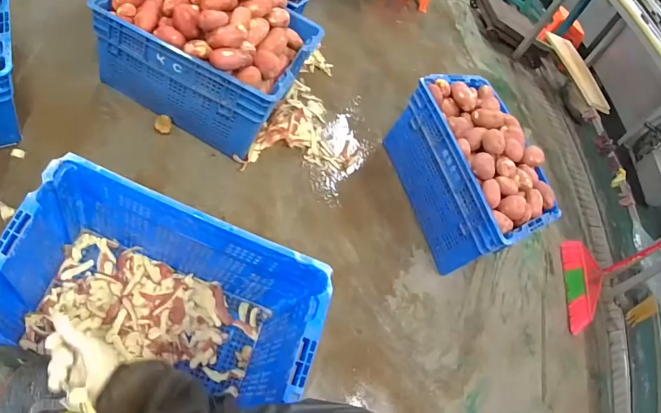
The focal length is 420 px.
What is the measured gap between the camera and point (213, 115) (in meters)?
1.033

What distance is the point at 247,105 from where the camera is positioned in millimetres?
975

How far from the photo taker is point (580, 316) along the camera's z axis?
1464 millimetres

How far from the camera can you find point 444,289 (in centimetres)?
130.3

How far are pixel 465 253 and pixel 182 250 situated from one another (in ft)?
2.697

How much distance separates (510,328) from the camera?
1.351 metres

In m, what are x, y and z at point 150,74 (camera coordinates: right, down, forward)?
(-0.464, -0.350, 0.995)

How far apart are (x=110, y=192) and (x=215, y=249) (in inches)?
9.34

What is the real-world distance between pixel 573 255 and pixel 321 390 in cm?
130.1

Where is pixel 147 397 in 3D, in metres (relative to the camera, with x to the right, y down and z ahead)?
(-0.179, 0.210, 0.385)

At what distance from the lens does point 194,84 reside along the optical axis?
0.968m

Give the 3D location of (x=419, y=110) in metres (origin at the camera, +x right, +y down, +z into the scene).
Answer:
(0.288, -0.285, 1.278)

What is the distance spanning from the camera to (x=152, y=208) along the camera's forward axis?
2.431 feet

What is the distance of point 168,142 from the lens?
1100mm

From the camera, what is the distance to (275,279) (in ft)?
2.862
